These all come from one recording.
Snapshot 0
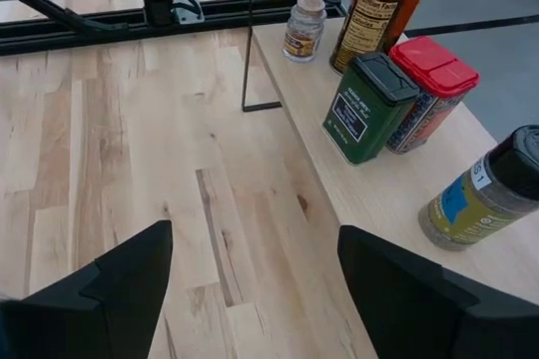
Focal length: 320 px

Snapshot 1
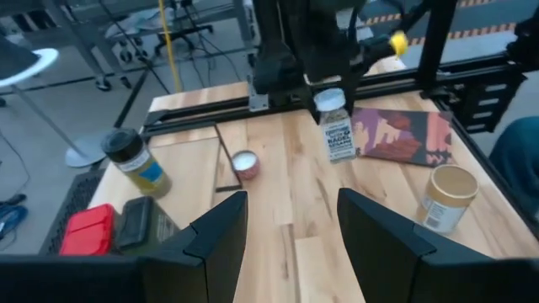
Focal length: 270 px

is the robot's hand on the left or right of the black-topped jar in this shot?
right

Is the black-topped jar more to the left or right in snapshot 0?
right

